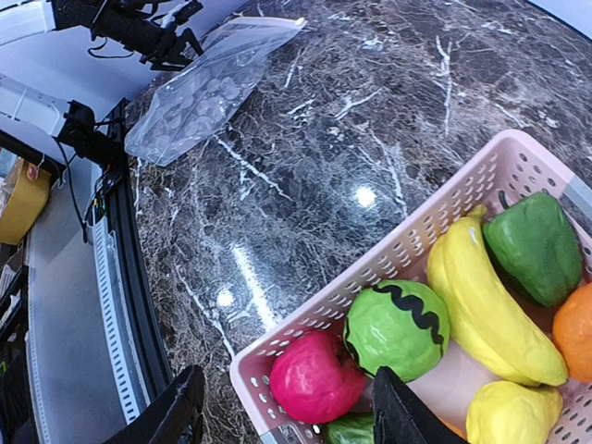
[request] Find the distance between the spot at pixel column 466, row 210 and the camera. Answer in centimeters. Number only.
[reply] 25
[request] Could you estimate how far the red-pink fruit at pixel column 314, row 376 is from the camera? Answer in centimeters. Number only.
[reply] 20
[request] What distance separates the dark-striped green melon at pixel column 398, row 328 from the camera? Answer in centimeters. Number only.
[reply] 19
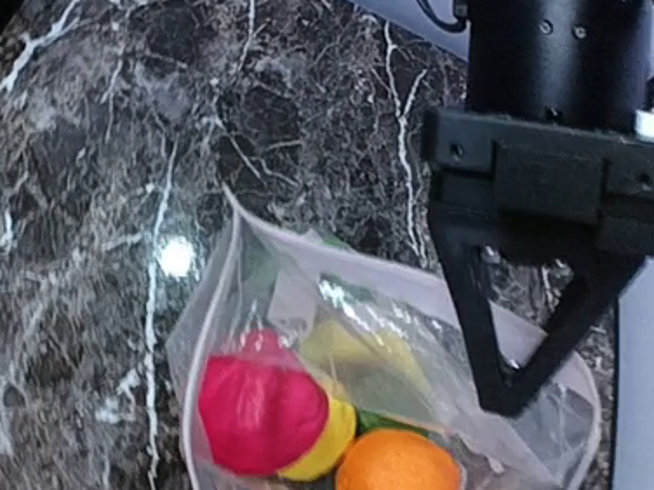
[request] Find the distance between the red-pink fruit at pixel column 261, row 414 and the camera. Answer in centimeters. Number only.
[reply] 29
[request] Could you estimate how far the spot at pixel column 569, row 167 is from the camera? Answer in centimeters. Number only.
[reply] 13
[request] What distance separates the spot at pixel column 106, row 252 from the camera? Answer in centimeters. Number only.
[reply] 42
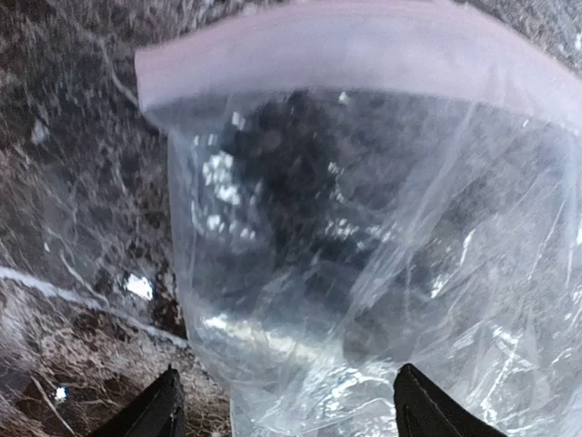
[request] Find the distance between the pale press-seal zipper strip at pixel column 364, row 42 and the camera. Answer in centimeters. Number only.
[reply] 10
[request] Could you estimate how far the spot at pixel column 186, row 249 is from the camera? Answer in centimeters. Number only.
[reply] 10
[request] What distance separates the spot at pixel column 65, row 253 from the camera? Answer in centimeters. Number only.
[reply] 9
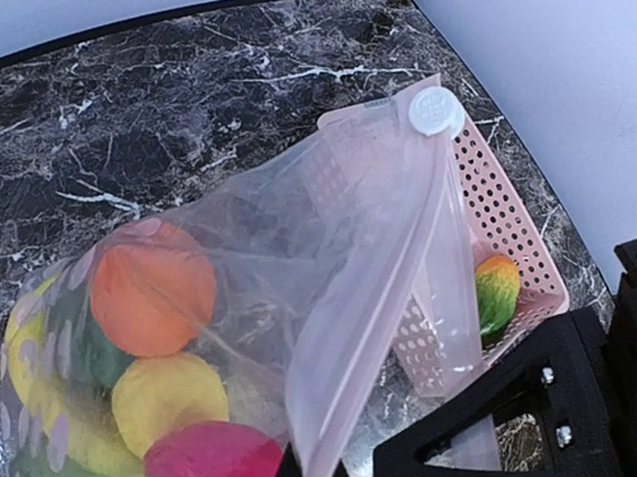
[request] Find the distance between the mango at pixel column 492, row 291 and the camera. Answer in centimeters. Number only.
[reply] 45
[request] Could you estimate how far the spot at pixel column 519, row 352 is from the camera? Answer in centimeters. Number only.
[reply] 13
[request] What distance separates the spot at pixel column 473, row 19 from the camera? Answer in centimeters. Number only.
[reply] 69
